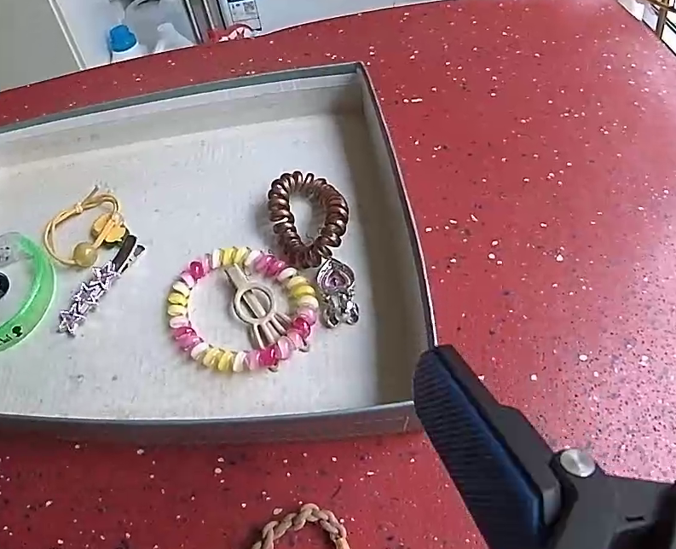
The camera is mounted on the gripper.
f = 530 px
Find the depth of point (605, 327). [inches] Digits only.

9.1

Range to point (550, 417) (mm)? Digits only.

210

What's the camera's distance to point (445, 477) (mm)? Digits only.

201

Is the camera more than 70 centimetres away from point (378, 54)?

No

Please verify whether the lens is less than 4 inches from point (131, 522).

No

